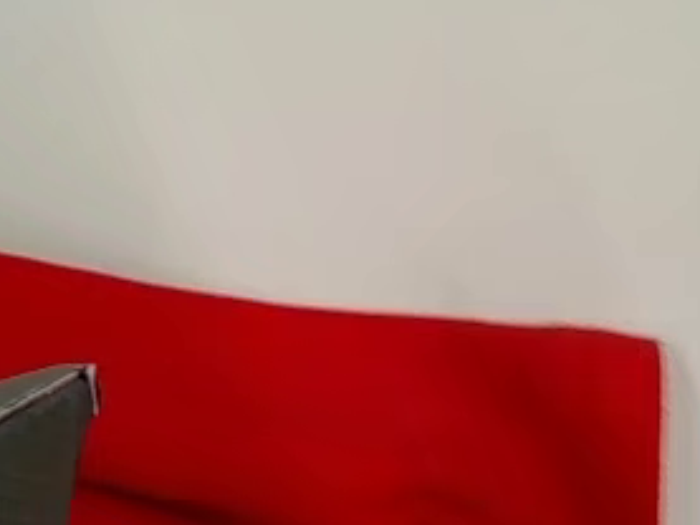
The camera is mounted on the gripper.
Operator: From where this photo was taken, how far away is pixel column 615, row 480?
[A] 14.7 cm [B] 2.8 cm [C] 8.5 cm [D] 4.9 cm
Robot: [A]
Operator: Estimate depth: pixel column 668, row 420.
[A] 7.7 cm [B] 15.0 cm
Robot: [B]
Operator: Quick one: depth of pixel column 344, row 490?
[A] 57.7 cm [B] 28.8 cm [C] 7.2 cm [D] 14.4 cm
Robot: [D]
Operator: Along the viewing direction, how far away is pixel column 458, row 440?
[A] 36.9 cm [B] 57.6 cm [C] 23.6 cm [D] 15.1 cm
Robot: [D]
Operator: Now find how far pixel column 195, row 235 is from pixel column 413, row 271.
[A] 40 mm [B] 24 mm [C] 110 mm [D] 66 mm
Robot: [A]
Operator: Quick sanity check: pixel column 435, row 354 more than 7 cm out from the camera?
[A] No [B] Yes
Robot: [B]
